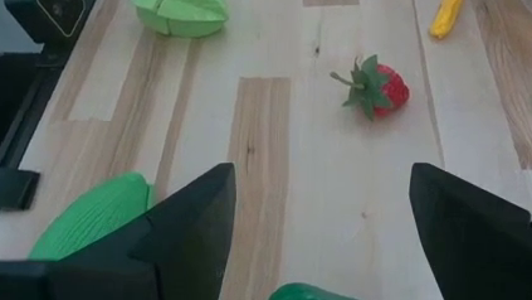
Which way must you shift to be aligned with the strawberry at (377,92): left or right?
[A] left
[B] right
[B]

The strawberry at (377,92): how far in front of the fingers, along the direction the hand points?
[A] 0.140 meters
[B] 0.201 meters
[A]

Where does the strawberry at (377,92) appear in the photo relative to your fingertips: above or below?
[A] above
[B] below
[A]

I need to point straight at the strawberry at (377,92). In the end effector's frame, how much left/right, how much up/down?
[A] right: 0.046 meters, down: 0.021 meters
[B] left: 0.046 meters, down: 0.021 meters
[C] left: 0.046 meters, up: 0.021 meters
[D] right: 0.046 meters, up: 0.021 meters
[A]

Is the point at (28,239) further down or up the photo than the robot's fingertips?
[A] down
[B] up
[A]

